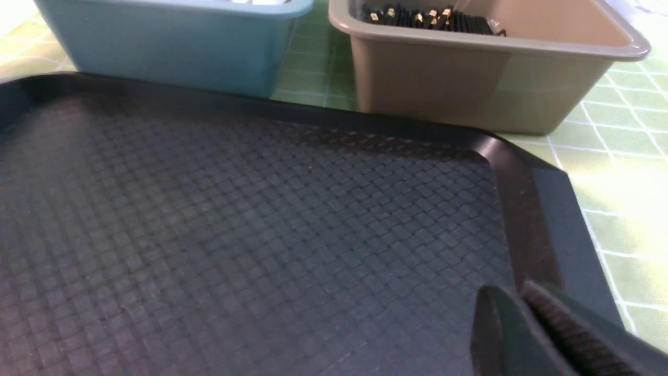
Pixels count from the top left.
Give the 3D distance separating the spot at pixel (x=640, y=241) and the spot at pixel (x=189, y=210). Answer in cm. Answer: 30.4 centimetres.
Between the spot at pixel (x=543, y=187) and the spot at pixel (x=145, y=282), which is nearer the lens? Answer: The spot at pixel (x=145, y=282).
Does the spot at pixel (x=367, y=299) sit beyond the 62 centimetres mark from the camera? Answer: No.
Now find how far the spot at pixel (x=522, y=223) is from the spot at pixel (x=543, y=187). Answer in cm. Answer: 2.9 centimetres.
